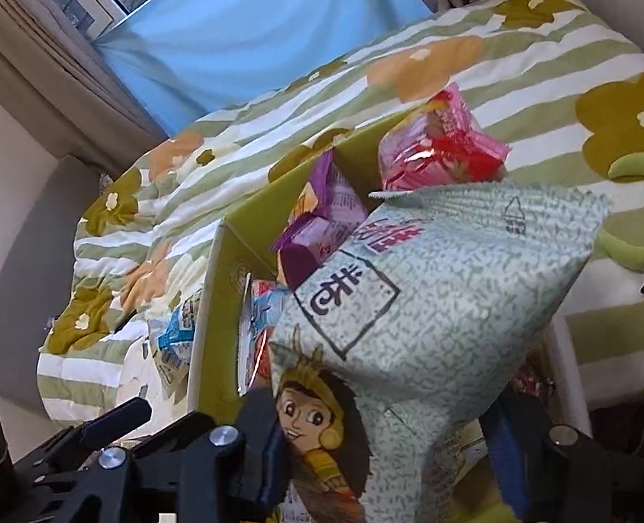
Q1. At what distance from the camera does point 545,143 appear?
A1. 22.1 in or so.

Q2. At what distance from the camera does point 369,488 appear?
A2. 3.0 in or so.

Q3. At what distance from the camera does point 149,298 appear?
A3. 42.4 in or so.

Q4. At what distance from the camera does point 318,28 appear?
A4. 51.9 in or so.

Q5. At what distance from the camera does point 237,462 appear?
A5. 3.0 in or so.

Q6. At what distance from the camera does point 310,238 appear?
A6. 10.3 in or so.

